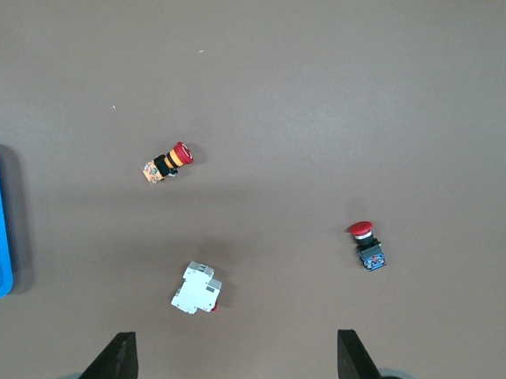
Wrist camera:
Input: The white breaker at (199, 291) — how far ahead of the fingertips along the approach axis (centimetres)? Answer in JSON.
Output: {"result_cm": 39.2}
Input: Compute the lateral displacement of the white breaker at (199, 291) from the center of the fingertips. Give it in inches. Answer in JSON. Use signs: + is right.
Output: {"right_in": -3.3}
